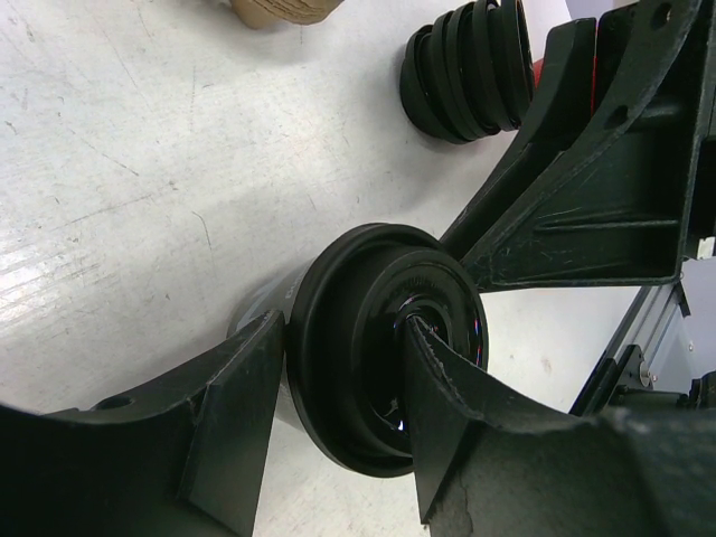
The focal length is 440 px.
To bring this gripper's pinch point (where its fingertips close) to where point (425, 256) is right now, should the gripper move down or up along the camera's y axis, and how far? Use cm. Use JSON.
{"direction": "up", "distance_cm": 2.3}

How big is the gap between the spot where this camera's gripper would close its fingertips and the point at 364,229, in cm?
3.4

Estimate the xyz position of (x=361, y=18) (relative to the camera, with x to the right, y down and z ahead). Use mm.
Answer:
(4, -180, 308)

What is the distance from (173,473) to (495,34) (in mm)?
296

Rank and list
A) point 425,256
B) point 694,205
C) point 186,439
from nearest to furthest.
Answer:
point 186,439, point 425,256, point 694,205

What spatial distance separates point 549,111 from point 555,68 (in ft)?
0.065

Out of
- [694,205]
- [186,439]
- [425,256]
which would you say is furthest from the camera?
[694,205]

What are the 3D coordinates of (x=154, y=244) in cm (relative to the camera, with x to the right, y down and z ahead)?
(-9.3, -1.3, 20.2)

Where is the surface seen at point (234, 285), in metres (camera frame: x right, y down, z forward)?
(-0.062, 0.006, 0.224)

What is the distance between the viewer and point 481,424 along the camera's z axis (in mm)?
61

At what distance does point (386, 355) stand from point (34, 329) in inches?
5.45

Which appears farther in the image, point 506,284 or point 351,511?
point 351,511

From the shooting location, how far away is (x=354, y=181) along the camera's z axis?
0.929ft

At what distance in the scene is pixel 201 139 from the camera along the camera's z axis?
0.732 ft

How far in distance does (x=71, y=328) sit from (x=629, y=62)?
23.4cm

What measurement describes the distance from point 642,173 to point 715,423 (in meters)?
0.161

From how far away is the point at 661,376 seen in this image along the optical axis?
0.578 meters

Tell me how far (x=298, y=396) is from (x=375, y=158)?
201 mm

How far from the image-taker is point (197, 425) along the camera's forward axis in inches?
2.86

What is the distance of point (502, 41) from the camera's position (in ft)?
0.885

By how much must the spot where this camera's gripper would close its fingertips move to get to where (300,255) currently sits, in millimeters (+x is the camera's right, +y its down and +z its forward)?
(-26, -27, 102)

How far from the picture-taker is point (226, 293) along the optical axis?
221mm

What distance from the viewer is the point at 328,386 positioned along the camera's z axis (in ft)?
0.448

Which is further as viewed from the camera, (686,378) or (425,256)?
(686,378)

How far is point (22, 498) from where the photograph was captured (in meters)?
0.040

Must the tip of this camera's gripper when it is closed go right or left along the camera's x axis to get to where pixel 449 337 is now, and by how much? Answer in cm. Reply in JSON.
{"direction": "right", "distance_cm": 3.9}

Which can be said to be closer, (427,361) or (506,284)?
(427,361)
